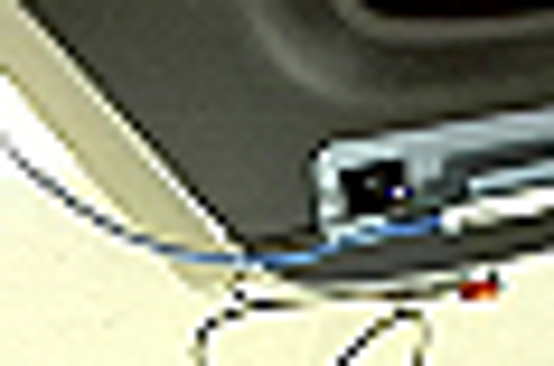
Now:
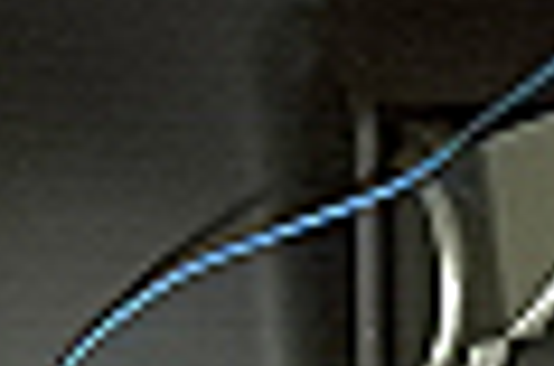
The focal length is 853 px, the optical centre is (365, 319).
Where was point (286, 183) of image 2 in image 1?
out of view
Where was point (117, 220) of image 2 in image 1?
out of view
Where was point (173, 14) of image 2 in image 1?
out of view
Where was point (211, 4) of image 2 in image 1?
out of view
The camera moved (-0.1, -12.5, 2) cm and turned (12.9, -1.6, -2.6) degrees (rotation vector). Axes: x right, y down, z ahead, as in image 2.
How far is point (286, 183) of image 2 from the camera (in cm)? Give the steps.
Match in image 1: out of view, so can't triangulate
Estimated depth ~ 37.8 cm
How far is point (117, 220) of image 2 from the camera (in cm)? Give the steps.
Match in image 1: out of view, so can't triangulate
Estimated depth ~ 35.9 cm
